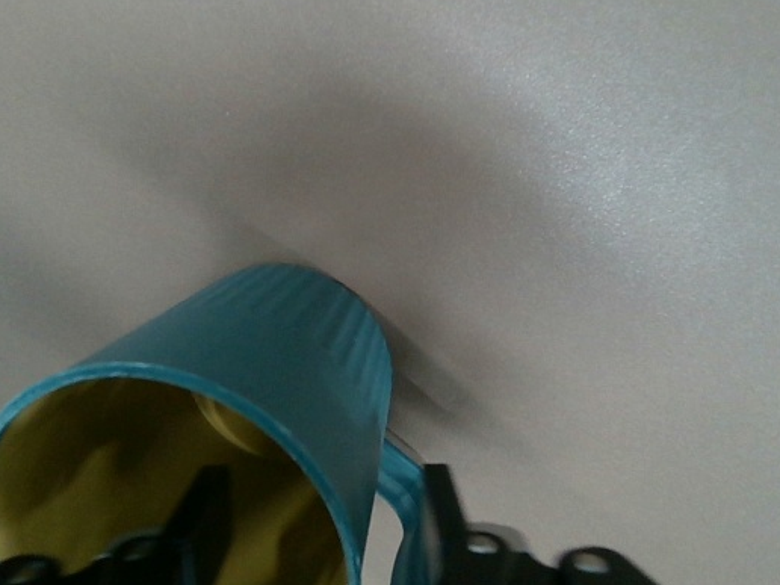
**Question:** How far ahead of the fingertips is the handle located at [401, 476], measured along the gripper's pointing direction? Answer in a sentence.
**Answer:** Looking down the gripper's axis, the fingertips are behind the handle located at [401, 476] by 0.035 m.

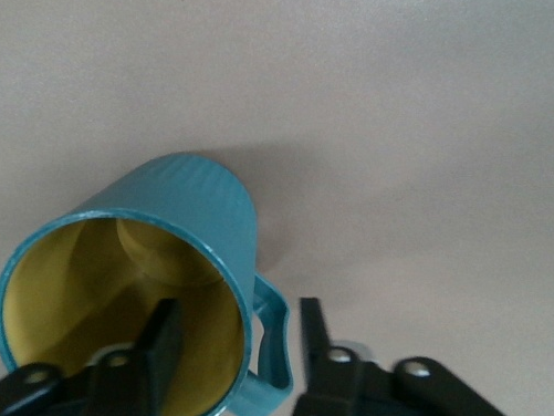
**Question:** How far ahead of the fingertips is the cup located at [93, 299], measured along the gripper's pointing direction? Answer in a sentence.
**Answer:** Looking down the gripper's axis, the fingertips are behind the cup located at [93, 299] by 0.020 m.

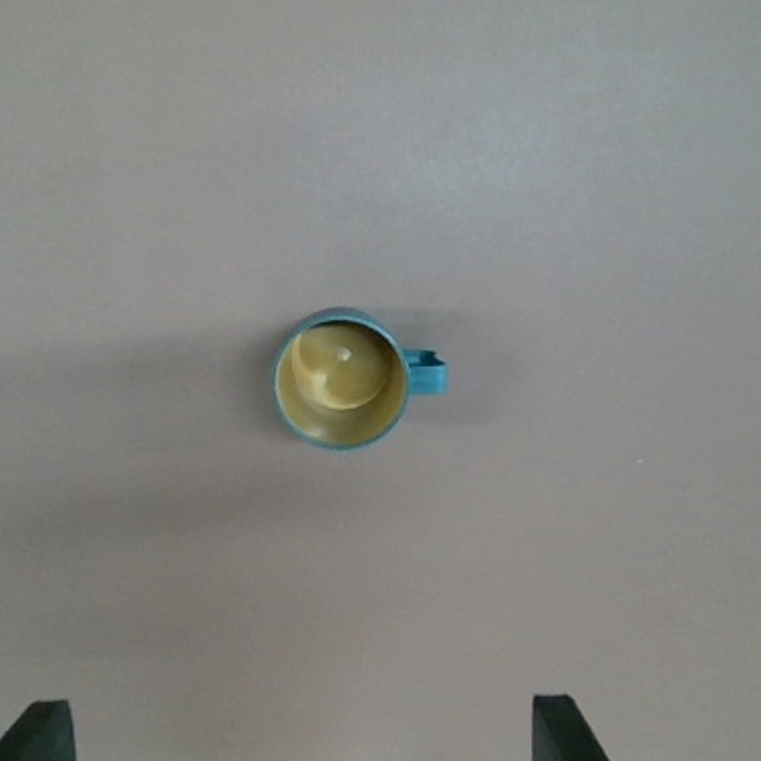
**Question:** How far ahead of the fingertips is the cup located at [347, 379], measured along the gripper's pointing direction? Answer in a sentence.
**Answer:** Looking down the gripper's axis, the fingertips are behind the cup located at [347, 379] by 0.390 m.

